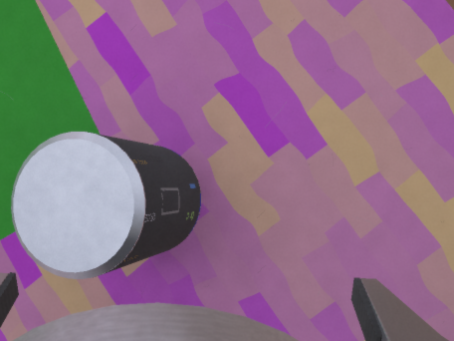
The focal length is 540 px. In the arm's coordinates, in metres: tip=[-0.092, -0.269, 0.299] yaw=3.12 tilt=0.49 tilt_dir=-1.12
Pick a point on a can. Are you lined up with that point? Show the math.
Can: at (102, 203)
Going straight down, the gripper lands at: (279, 227)
Gap right in the image ~ -0.072 m
Gap up in the image ~ 0.018 m
Image right, in the arm's axes = (cos(yaw), sin(yaw)) = (cos(3.12), sin(3.12)) = (-1.000, 0.022)
Image up, in the arm's axes = (-sin(yaw), cos(yaw)) = (-0.022, -1.000)
Move = gap right * image right + gap up * image up = -0.072 * (-1.000, 0.022) + 0.018 * (-0.022, -1.000) = (0.072, -0.020) m
Goal = tip + move = (-0.092, -0.269) + (0.072, -0.020) = (-0.020, -0.289) m
Distance to move = sqrt(0.072**2 + (-0.020)**2) = 0.075 m
Lined up (within 0.02 m)? 0.075 >= 0.02, so no
